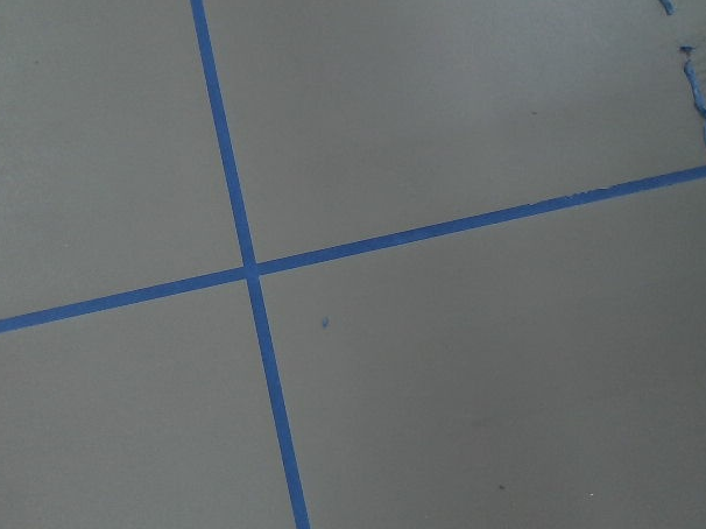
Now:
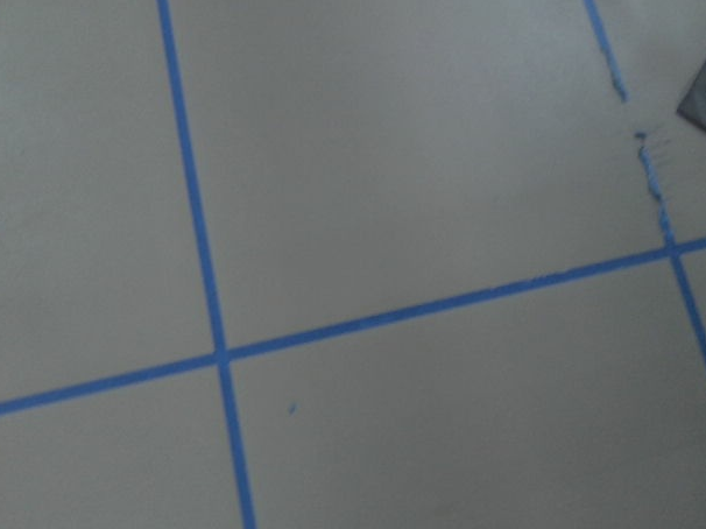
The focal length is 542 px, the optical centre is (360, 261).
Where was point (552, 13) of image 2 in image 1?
out of view
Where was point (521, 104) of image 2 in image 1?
[562, 15]
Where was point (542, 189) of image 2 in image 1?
[583, 103]
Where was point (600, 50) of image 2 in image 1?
out of view
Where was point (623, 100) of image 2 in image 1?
[668, 13]
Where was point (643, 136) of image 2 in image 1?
[689, 50]
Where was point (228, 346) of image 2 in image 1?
[257, 261]
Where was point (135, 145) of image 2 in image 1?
[158, 53]
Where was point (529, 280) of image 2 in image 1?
[570, 196]
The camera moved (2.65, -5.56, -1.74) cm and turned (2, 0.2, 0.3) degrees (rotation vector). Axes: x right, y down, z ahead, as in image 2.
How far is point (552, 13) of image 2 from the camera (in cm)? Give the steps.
Match in image 1: out of view, so can't triangulate
Depth by eye ≈ 52.4 cm
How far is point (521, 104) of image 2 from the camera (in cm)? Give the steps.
Match in image 1: (562, 15)
Lens distortion: small
Without the rotation = (562, 15) rotated by (-2, -0.2, -0.3) degrees = (556, 37)
Shift in y = 37 − 104 = -67 px
Pixels from centre = 37 − 261 = -224 px
Depth = (focal length × move down − pixels from centre × move ahead) / shift = (542 × (-5.56) − (-224) × (-1.74)) / (-67) = (-3013.52 − 389.76) / (-67) = -3403.28 / (-67) = 50.8 cm
